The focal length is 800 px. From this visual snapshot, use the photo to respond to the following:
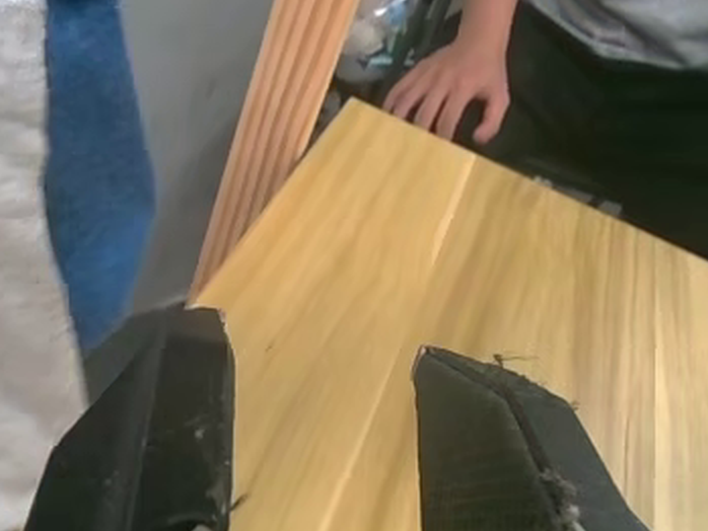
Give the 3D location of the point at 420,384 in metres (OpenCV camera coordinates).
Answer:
(0.008, 0.015, 0.102)

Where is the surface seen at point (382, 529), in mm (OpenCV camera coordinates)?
(11, 107, 319)

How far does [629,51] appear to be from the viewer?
99.8 cm

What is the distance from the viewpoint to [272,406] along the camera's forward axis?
0.345m

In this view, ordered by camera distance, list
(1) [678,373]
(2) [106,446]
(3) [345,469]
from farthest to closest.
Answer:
(1) [678,373]
(3) [345,469]
(2) [106,446]

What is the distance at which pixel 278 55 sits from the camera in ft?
1.499

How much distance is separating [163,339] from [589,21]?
1010mm

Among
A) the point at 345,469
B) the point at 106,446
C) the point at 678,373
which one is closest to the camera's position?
the point at 106,446

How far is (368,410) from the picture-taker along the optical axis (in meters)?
0.368

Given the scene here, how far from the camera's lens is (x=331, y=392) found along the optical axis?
0.368 meters

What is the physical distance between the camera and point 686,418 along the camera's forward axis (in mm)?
449

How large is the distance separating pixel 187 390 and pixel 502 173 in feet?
1.755

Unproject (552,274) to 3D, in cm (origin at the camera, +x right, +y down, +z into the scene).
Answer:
(12.2, 0.6, 51.3)

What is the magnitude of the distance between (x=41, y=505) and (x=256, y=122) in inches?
17.39

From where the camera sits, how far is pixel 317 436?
0.342 m

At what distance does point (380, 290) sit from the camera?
445 mm

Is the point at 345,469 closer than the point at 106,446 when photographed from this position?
No

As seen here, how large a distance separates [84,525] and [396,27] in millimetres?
1074

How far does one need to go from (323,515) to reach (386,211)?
0.238 m

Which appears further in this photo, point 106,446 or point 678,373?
point 678,373

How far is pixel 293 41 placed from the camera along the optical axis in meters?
0.450

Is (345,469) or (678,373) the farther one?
(678,373)

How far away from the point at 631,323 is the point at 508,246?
0.087 m
